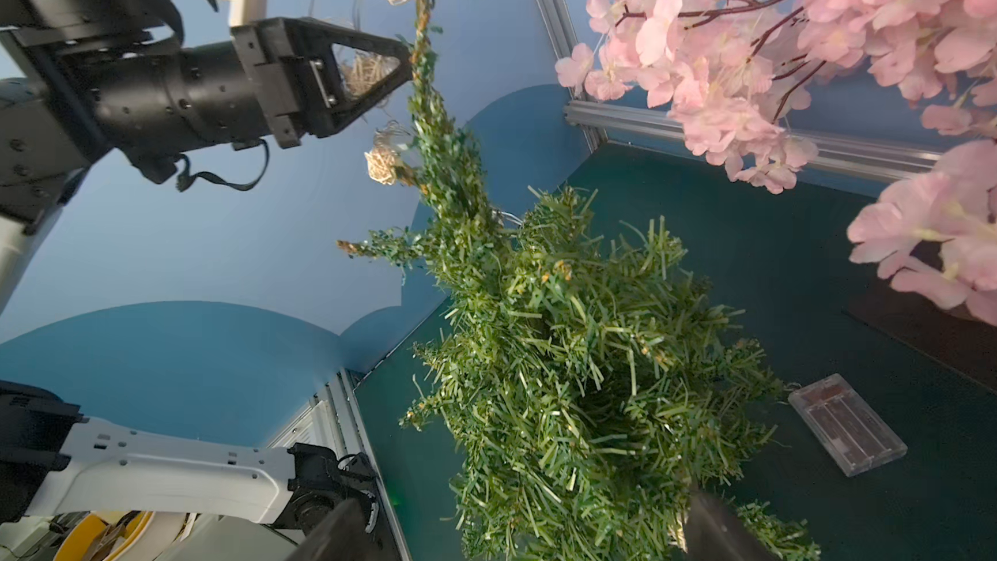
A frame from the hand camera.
Cam-frame fingertip up/down to face the tall pink blossom tree	up
depth of the tall pink blossom tree	9.8 inches
side offset from the jaws to the tall pink blossom tree	5.2 inches right
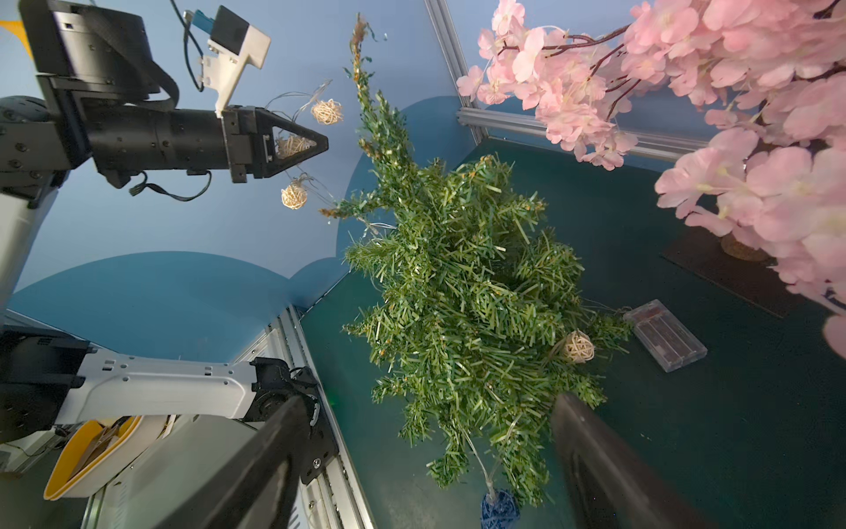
Cam-frame fingertip up/down to face the tall pink blossom tree	up
depth of the tall pink blossom tree	8.3 inches
side offset from the jaws to the tall pink blossom tree	9.3 inches right
